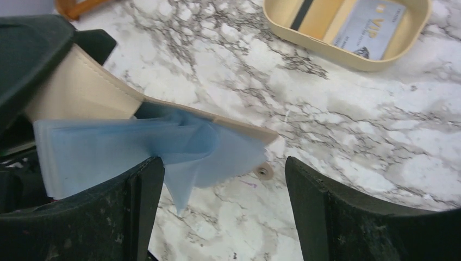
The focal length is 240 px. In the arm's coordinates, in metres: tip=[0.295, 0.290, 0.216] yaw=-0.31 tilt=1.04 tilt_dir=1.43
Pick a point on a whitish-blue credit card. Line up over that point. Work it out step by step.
Whitish-blue credit card: at (363, 36)
Going straight down, the gripper lands at: (237, 162)
Gap right in the image ≈ 0.132 m
Gap up in the image ≈ 0.161 m
Image right, in the arm's axes = (cos(yaw), sin(yaw)) = (cos(-0.31), sin(-0.31)) = (0.952, -0.305)
Image up, in the arm's axes = (-sin(yaw), cos(yaw)) = (0.305, 0.952)
Move = gap right × image right + gap up × image up = 0.132 × (0.952, -0.305) + 0.161 × (0.305, 0.952) = (0.175, 0.113) m
New position = tip + move = (0.295, 0.290) + (0.175, 0.113) = (0.470, 0.403) m
Distance to move = √(0.175² + 0.113²) = 0.208 m
Lined up to begin with (within 0.02 m)? 0.208 ≥ 0.02, so no
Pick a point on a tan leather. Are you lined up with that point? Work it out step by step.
Tan leather: at (82, 93)
Going straight down, the gripper lands at: (237, 162)
Gap right in the image ≈ -0.055 m
Gap up in the image ≈ 0.033 m
Image right, in the arm's axes = (cos(yaw), sin(yaw)) = (cos(-0.31), sin(-0.31)) = (0.952, -0.305)
Image up, in the arm's axes = (-sin(yaw), cos(yaw)) = (0.305, 0.952)
Move = gap right × image right + gap up × image up = -0.055 × (0.952, -0.305) + 0.033 × (0.305, 0.952) = (-0.042, 0.048) m
New position = tip + move = (0.295, 0.290) + (-0.042, 0.048) = (0.253, 0.338) m
Distance to move = √((-0.042)² + 0.048²) = 0.064 m
Lined up (within 0.02 m)? 0.064 ≥ 0.02, so no
